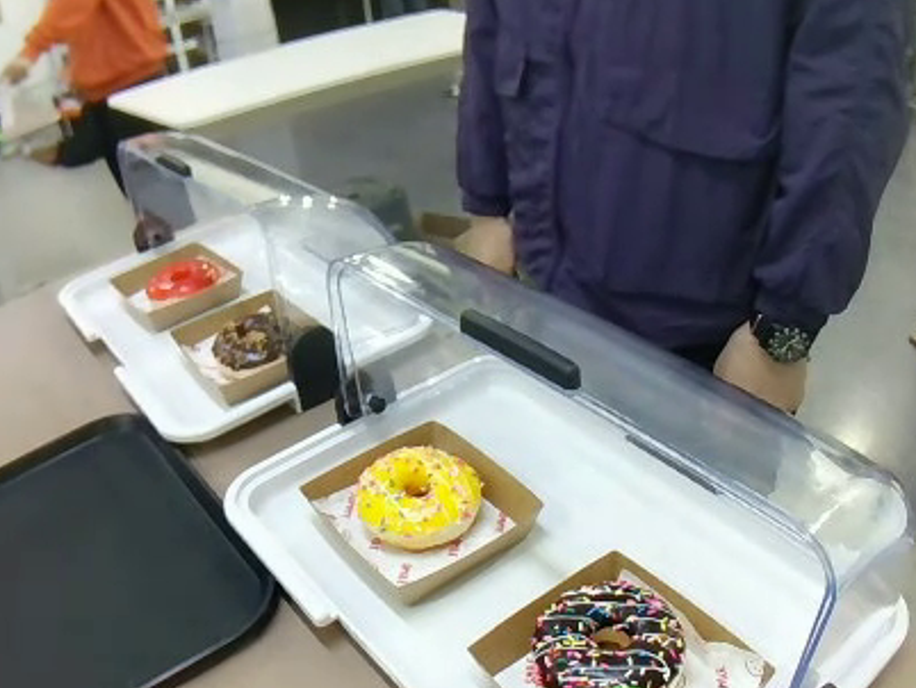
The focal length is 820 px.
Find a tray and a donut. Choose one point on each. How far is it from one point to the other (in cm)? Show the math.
Tray: at (48, 566), depth ≈ 63.5 cm
Donut: at (418, 502), depth ≈ 59.9 cm
Difference in the image plane ≈ 31.4 cm
Depth difference = 63.5 − 59.9 = 3.6 cm
Straight-line distance = √(difference in the image plane² + depth difference²) = √(31.4² + 3.6²) = 31.6 cm
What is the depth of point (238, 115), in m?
1.661
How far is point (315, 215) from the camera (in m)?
0.684
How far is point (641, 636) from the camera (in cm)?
47.5
